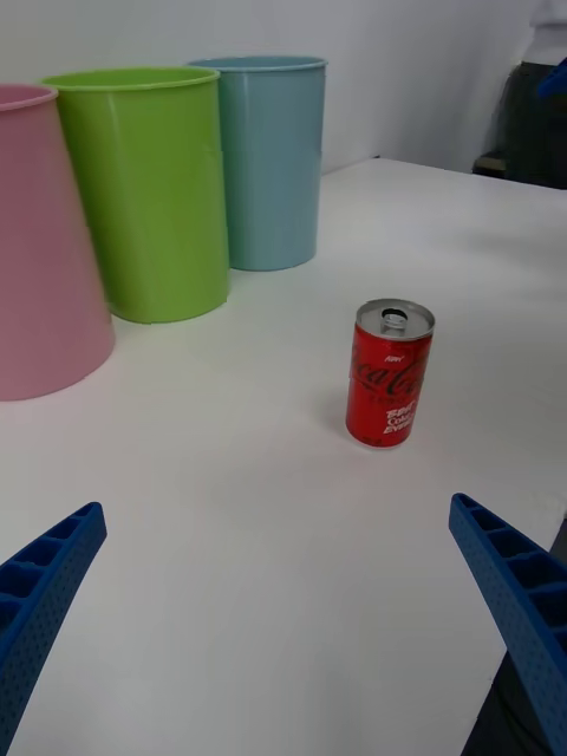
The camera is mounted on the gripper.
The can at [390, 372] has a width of 5.1 centimeters.
